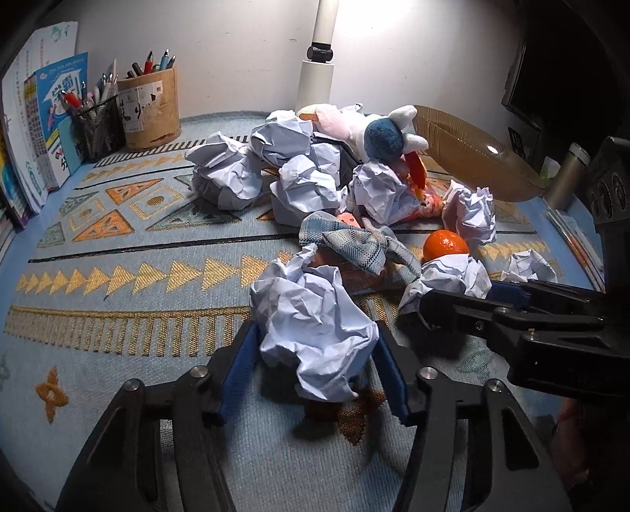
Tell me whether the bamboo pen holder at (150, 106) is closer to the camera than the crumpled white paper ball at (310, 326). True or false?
False
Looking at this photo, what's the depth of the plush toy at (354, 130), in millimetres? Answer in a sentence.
Measured from the camera, the plush toy at (354, 130) is 246 mm away.
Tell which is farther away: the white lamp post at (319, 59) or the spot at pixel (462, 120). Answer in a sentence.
In terms of distance to the camera, between the white lamp post at (319, 59) and the spot at pixel (462, 120) the larger belongs to the spot at pixel (462, 120).
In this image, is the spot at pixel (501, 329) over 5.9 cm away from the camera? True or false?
True
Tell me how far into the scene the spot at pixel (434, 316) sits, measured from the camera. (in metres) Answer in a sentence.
The spot at pixel (434, 316) appears at a camera distance of 0.115 m.
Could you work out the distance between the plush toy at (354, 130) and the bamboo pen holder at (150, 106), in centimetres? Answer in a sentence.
The 3D distance between the plush toy at (354, 130) and the bamboo pen holder at (150, 106) comes to 28.1 cm.
